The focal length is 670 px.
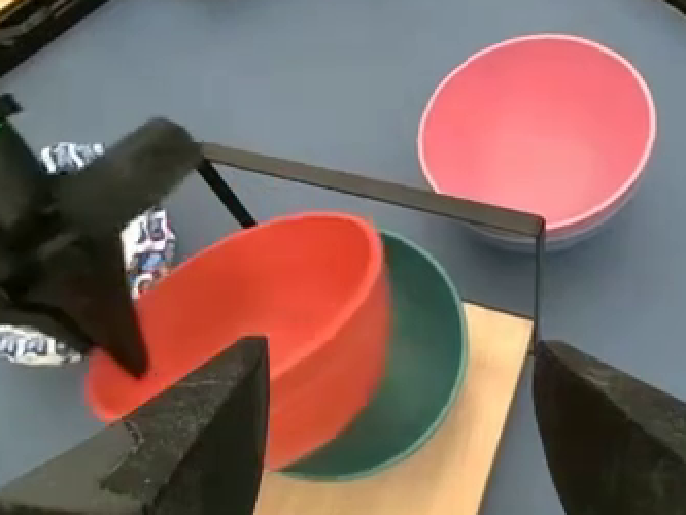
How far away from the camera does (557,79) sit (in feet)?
1.505

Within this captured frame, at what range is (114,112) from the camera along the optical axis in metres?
0.652

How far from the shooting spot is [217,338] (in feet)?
1.243

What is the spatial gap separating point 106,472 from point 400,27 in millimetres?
591

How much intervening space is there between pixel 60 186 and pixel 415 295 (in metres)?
0.199

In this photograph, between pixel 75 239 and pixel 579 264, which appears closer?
pixel 75 239

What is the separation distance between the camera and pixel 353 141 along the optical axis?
0.563 m

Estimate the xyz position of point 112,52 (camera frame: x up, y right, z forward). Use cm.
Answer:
(21.4, -24.0, 69.1)

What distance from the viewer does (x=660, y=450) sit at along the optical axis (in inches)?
2.71

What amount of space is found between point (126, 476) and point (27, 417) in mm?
532

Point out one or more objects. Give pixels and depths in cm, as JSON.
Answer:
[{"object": "green bowl", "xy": [423, 367], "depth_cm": 37.5}]

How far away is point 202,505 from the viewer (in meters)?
0.072

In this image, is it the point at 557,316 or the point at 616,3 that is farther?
the point at 616,3

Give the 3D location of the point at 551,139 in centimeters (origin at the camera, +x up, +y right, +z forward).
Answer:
(8.5, 14.9, 47.6)

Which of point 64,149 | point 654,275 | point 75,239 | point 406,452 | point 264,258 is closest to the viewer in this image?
point 75,239

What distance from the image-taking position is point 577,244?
0.475 m

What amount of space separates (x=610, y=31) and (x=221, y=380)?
553 mm

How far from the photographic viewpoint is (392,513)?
39.4 cm
